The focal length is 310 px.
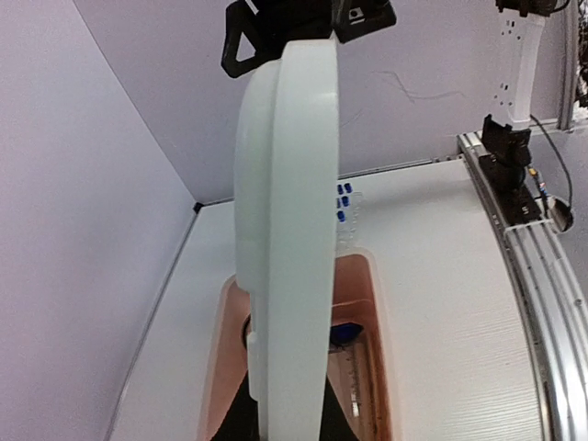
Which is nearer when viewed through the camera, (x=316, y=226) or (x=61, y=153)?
(x=316, y=226)

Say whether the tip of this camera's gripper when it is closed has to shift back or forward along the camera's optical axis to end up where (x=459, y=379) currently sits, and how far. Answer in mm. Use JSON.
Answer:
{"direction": "forward", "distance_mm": 243}

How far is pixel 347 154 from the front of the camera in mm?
742

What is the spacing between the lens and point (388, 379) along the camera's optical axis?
0.255 m

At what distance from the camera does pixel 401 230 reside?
1.855ft

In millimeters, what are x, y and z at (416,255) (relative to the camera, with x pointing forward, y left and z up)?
(511, -230, -71)

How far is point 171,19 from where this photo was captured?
0.562 m

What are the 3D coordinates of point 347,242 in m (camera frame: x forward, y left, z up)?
(0.595, -0.121, -0.052)

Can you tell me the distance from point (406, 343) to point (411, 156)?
471 millimetres

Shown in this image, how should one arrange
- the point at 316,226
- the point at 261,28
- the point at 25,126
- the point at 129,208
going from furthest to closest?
the point at 129,208 > the point at 25,126 > the point at 261,28 > the point at 316,226

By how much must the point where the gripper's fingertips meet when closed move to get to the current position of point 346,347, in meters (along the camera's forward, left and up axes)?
(0.341, -0.093, -0.146)

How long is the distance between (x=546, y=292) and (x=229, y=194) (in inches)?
31.27

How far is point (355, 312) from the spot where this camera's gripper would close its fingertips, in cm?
38.7

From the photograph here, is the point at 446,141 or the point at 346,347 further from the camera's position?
the point at 446,141

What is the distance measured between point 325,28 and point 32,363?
629mm

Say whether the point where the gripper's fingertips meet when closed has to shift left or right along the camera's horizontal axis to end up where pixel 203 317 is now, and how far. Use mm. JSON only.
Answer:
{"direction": "left", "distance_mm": 162}

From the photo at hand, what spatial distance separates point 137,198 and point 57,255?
0.856ft

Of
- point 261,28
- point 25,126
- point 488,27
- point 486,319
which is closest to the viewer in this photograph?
point 261,28

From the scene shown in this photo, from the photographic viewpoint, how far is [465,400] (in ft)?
1.028

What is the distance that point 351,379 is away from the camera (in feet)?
1.311

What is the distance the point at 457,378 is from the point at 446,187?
1.285 ft

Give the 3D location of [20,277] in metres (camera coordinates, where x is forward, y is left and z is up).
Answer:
(0.388, 0.445, -0.106)

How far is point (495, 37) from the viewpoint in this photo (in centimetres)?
48.1

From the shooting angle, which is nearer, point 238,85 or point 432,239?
point 432,239

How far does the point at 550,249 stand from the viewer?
38.5 centimetres

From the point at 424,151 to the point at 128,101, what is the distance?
29.56 inches

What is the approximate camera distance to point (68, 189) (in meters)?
0.512
